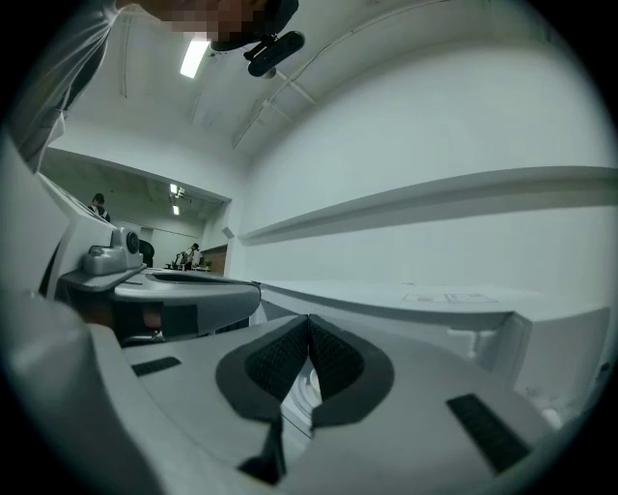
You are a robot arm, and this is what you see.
[request] Looking at this photo, what's the depth of the surface at (402, 227)?
(1) 0.4 metres (2) 1.1 metres (3) 0.3 metres (4) 0.7 metres
[reply] (4) 0.7 metres
[request] depth from camera for the surface at (344, 266)
(1) 4.5 metres (2) 9.8 metres (3) 0.9 metres (4) 2.0 metres
[reply] (3) 0.9 metres
[request] From the camera, how far is the surface at (237, 230)?
(1) 1.3 metres (2) 2.1 metres
[reply] (2) 2.1 metres
[request] Is the surface at (266, 206) further back in the scene than the surface at (363, 264)?
(1) No (2) Yes
[reply] (2) Yes
